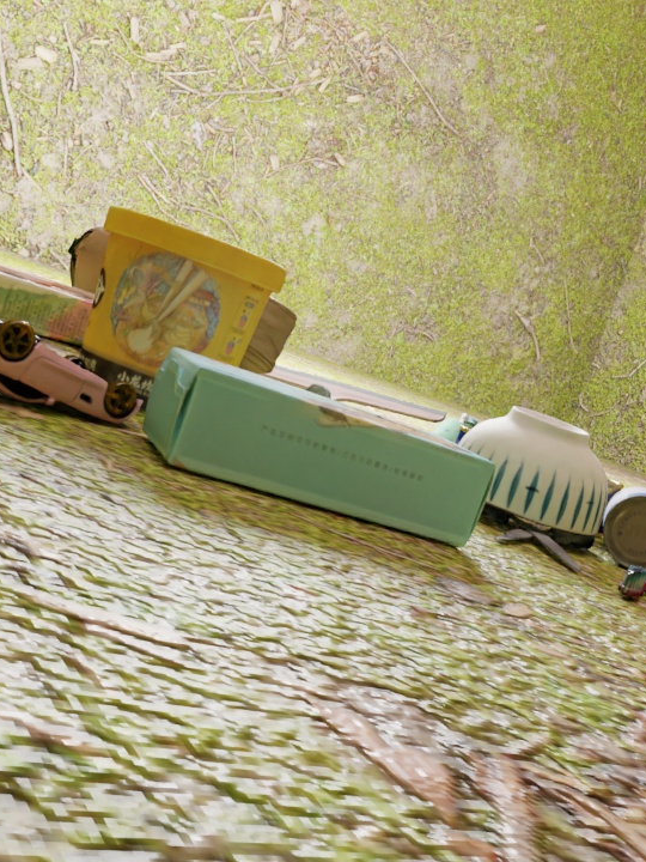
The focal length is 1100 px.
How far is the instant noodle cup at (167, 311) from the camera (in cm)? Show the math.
Edges: (103, 225), (281, 288)
True size: about 12.3 cm
Apparent size = sqrt((281 - 103)^2 + (288 - 225)^2) = 189 px
Distance from the camera = focal length * true size / apparent size = 1100 * 12.3 / 189 = 71.6 cm
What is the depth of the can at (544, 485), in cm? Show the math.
Edges: (459, 442), (608, 503)
True size: about 13.5 cm
Apparent size = sqrt((608 - 459)^2 + (503 - 442)^2) = 161 px
Distance from the camera = focal length * true size / apparent size = 1100 * 13.5 / 161 = 92.2 cm
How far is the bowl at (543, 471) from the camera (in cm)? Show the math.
Edges: (461, 438), (607, 504)
True size: about 11.3 cm
Apparent size = sqrt((607 - 461)^2 + (504 - 438)^2) = 160 px
Distance from the camera = focal length * true size / apparent size = 1100 * 11.3 / 160 = 77.7 cm
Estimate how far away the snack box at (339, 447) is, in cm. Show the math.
Edges: (148, 398), (483, 504)
True size: about 18.6 cm
Apparent size = sqrt((483 - 148)^2 + (504 - 398)^2) = 351 px
Distance from the camera = focal length * true size / apparent size = 1100 * 18.6 / 351 = 58.3 cm
